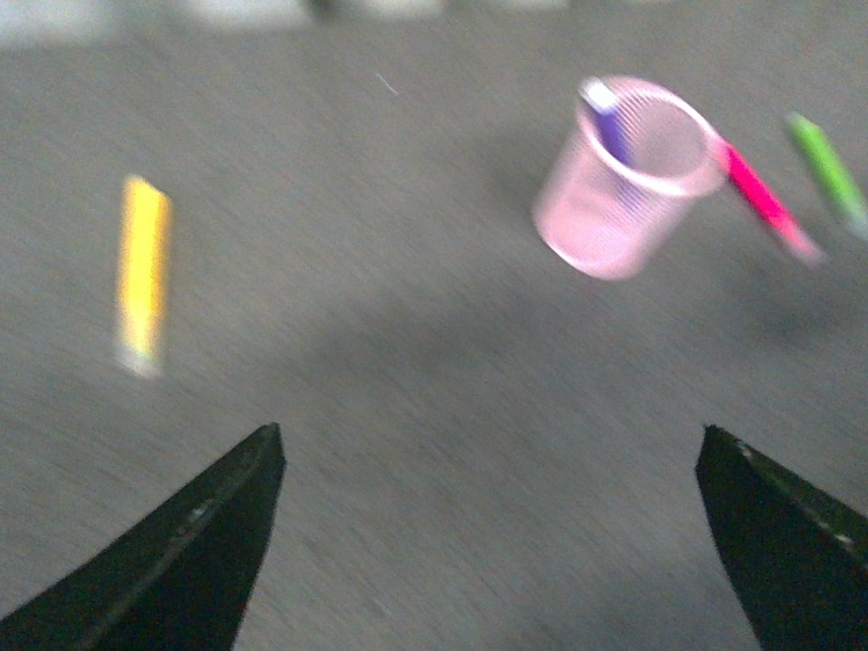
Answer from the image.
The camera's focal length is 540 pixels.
Q: How far must I push the gripper forward so the fingertips line up with the pink cup @ [604, 213], in cm? A rough figure will do.
A: 26 centimeters
Q: Is the pink cup @ [604, 213] located at the right of the gripper, in this picture? Yes or no?
A: Yes
